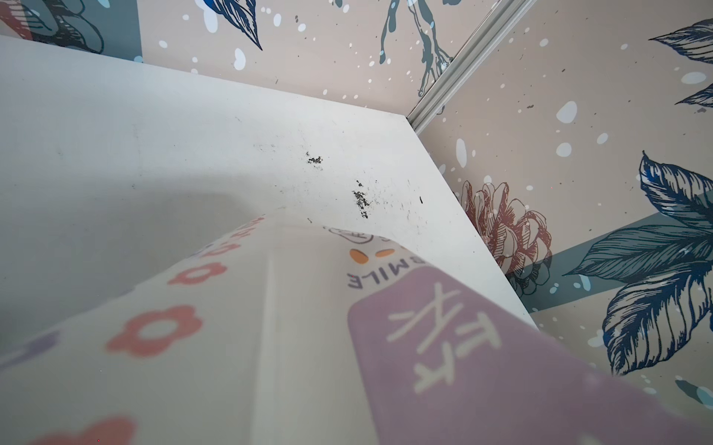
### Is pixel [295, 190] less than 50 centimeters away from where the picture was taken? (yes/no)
yes

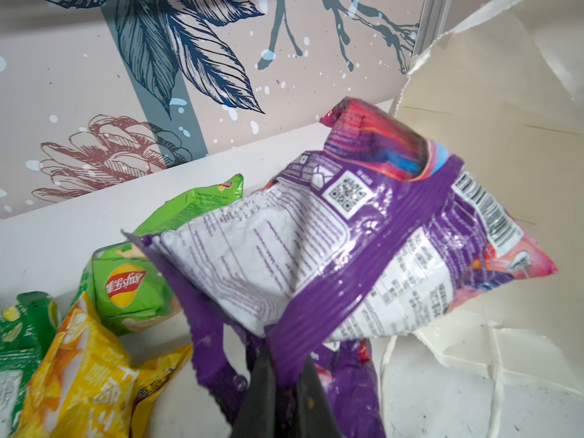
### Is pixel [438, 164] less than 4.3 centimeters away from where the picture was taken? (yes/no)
no

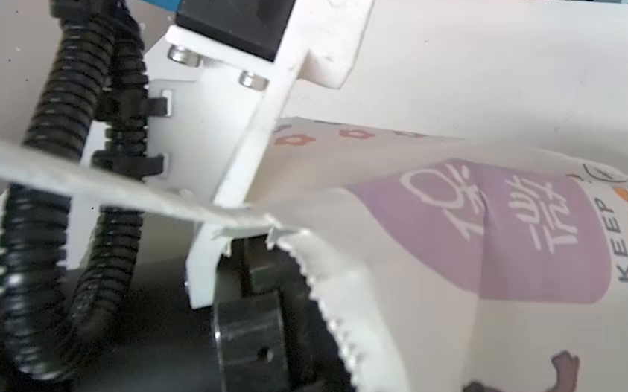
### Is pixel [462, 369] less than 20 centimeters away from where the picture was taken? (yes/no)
yes

